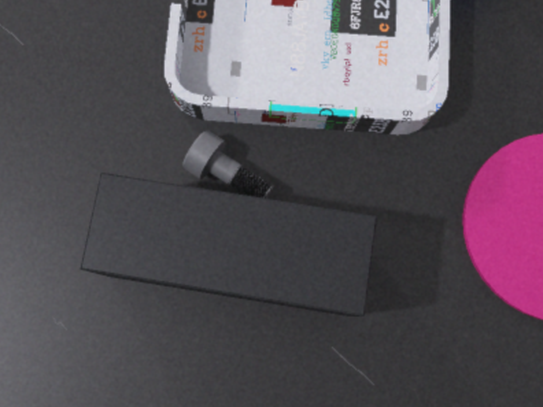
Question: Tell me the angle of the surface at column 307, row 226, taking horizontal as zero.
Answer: 0°

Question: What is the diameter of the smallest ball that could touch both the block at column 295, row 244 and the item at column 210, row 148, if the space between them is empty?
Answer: 0.4 cm

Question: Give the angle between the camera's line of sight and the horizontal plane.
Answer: 81°

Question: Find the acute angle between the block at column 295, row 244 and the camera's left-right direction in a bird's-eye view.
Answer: 9°

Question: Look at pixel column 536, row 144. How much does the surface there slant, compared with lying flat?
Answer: 0°

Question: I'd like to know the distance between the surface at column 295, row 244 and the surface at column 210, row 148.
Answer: 7.3 cm

